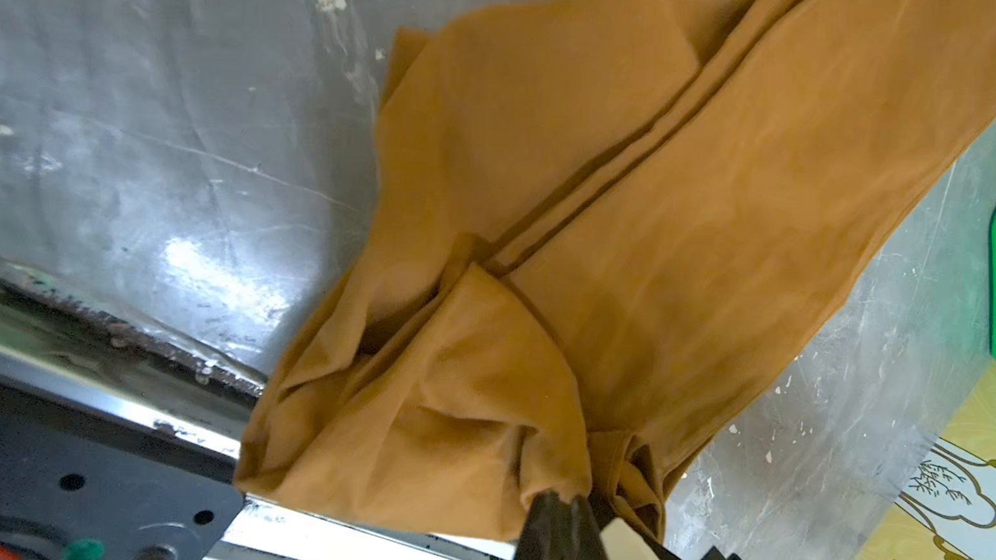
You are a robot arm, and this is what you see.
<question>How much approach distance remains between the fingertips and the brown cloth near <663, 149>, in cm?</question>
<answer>13.5</answer>
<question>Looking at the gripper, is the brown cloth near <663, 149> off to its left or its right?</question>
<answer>right</answer>
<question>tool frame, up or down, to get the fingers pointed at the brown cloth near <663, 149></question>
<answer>up</answer>
